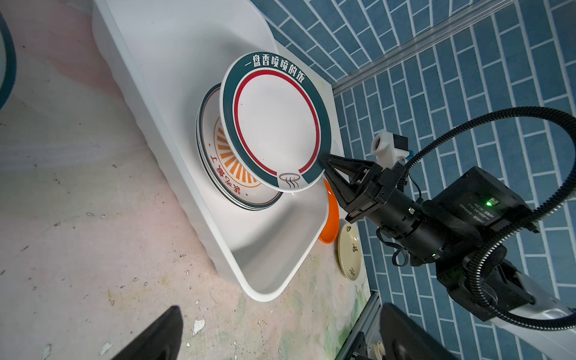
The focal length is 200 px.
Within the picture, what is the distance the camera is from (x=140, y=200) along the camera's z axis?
0.215m

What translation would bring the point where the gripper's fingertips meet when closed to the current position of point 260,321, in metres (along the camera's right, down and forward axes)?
(-0.030, 0.130, 0.218)

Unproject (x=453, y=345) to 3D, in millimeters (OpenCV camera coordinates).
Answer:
(538, 427, 620)

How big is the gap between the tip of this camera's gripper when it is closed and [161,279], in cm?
18.2

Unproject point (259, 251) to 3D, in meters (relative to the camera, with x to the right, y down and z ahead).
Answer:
(-0.033, 0.082, 0.322)

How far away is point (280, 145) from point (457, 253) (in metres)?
0.251

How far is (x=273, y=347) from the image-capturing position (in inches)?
12.84

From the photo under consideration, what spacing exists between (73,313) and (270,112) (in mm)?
276

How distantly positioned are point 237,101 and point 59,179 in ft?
0.579

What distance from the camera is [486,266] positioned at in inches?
8.62

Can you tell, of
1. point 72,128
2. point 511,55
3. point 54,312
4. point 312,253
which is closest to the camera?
point 54,312

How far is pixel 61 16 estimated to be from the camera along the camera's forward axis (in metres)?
0.191

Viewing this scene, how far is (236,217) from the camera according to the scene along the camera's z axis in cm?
30.4

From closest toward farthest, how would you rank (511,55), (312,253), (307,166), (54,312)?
(54,312) → (307,166) → (312,253) → (511,55)

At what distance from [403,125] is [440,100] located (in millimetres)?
107

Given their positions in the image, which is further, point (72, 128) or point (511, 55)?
point (511, 55)

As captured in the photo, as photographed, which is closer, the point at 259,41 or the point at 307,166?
the point at 307,166

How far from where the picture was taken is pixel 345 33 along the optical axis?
0.533 metres

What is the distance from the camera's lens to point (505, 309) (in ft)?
0.715

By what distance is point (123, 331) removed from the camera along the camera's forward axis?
0.618 feet

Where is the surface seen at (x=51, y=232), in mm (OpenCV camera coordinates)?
(-187, 26, 164)

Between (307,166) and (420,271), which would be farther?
(420,271)

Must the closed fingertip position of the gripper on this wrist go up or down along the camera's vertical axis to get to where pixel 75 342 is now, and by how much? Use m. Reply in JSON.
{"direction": "down", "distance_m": 0.061}

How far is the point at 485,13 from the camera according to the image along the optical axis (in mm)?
527

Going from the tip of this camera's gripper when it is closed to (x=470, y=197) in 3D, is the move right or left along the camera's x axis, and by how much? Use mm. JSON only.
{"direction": "right", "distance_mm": 200}

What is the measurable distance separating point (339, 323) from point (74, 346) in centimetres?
49.0

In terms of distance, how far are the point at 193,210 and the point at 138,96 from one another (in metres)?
0.106
